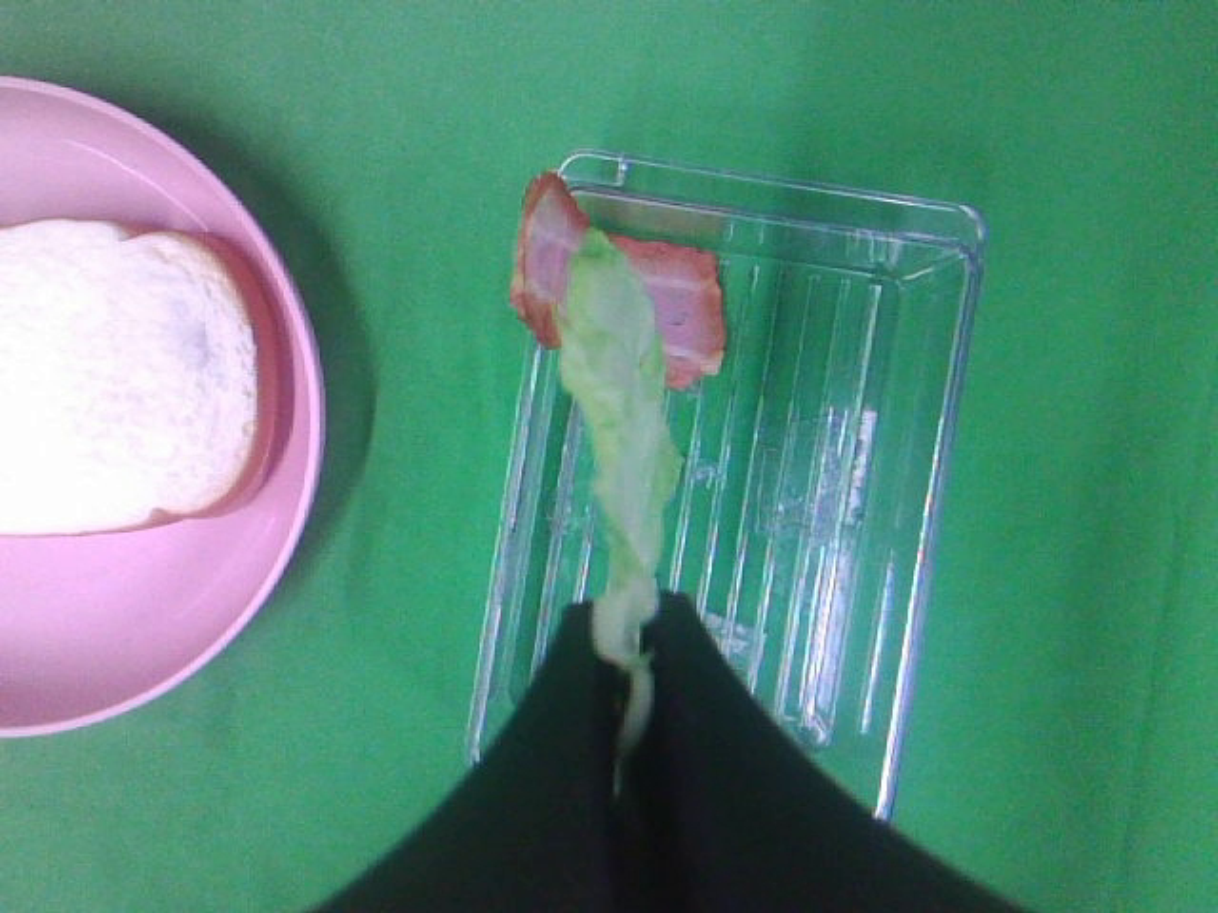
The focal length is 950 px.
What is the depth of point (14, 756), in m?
0.339
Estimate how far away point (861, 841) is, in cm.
6.8
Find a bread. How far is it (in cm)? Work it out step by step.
Position in the image: (128, 347)
Endpoints: (130, 233), (130, 527)
Span in pixels = 527 - 233 = 294 px
Actual span ≈ 9.4 cm
Distance = focal length · actual span / span in pixels = 950 · 9.4 / 294 = 30.4 cm
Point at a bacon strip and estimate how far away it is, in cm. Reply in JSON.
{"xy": [678, 274], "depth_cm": 33.0}
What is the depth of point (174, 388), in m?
0.306
